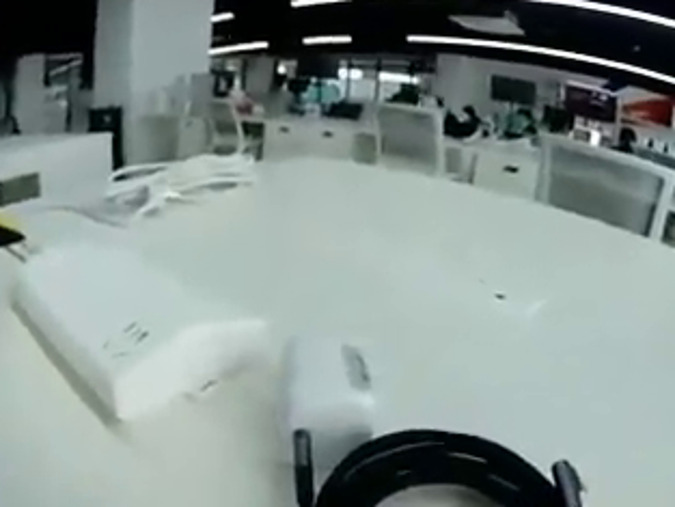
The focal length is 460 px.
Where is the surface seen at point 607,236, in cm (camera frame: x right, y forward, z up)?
(43.9, 65.5, 4.6)

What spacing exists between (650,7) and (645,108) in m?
1.221

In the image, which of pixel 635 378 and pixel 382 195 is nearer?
pixel 635 378

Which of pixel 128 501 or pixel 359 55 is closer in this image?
pixel 128 501

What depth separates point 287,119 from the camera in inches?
120.98

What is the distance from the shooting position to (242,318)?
22.6 centimetres

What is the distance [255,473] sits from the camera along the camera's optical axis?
166 mm

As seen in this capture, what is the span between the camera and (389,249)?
44.4 cm

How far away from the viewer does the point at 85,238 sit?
17.40 inches

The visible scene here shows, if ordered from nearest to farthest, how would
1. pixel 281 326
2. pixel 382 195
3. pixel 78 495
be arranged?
pixel 78 495
pixel 281 326
pixel 382 195

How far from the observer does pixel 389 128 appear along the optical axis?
2.392 metres

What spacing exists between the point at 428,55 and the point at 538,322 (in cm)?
522.3

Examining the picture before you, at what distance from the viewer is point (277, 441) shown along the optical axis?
18.4 centimetres

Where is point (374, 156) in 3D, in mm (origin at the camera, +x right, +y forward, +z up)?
(209, 2587, 565)

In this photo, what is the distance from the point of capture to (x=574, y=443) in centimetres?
18.9

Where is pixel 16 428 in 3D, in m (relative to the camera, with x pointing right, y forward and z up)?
(-0.158, 0.170, -0.078)

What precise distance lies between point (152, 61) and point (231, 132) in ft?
5.971

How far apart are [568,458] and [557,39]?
5.329 m

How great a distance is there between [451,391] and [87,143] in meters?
2.336

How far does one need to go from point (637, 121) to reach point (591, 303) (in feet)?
16.276

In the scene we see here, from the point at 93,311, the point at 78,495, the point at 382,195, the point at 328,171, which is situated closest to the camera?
the point at 78,495

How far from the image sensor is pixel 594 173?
126.5 centimetres

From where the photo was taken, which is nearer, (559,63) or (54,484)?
(54,484)
